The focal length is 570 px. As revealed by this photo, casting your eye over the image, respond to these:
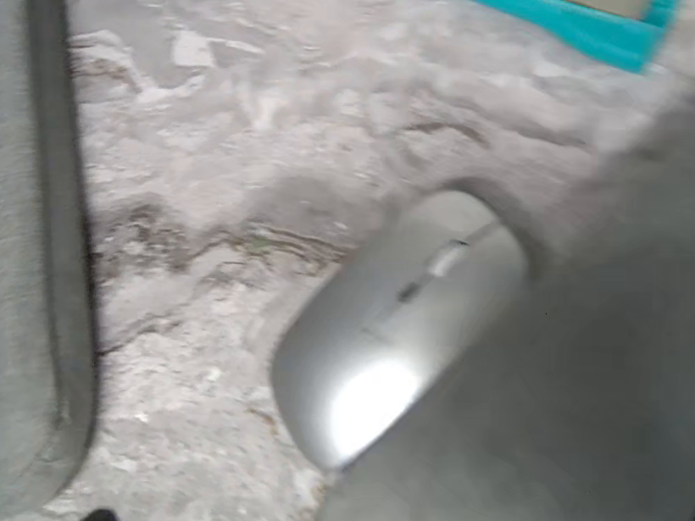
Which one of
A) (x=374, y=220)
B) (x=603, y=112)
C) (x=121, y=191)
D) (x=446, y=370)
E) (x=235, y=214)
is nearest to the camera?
(x=446, y=370)

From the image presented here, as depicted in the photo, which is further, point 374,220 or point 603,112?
point 374,220

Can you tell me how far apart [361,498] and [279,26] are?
0.728ft

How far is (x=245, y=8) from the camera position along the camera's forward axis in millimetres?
316

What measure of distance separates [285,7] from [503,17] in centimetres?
12.1

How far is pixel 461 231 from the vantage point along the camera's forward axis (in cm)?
20.3

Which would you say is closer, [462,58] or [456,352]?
[456,352]

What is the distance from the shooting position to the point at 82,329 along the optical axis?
29.2cm

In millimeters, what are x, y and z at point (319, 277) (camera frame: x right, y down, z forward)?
(-10, 6, 250)

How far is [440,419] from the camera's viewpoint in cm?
17.9

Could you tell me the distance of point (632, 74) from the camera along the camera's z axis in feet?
0.68

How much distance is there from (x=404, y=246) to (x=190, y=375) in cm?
11.9

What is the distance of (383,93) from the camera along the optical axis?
0.26 m

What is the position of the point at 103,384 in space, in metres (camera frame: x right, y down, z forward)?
(-0.112, 0.053, 0.289)

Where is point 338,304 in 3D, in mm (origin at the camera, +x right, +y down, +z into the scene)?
(-2, 15, 215)

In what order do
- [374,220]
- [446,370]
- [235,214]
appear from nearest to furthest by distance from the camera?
1. [446,370]
2. [374,220]
3. [235,214]

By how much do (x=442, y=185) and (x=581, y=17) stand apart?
0.08m

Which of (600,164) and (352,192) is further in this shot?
(352,192)

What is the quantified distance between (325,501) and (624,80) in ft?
0.59

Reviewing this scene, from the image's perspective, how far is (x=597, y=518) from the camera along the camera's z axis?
15.2 cm

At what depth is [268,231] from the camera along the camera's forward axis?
269 mm

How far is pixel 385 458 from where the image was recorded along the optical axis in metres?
0.18

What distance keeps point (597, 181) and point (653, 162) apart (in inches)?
0.82
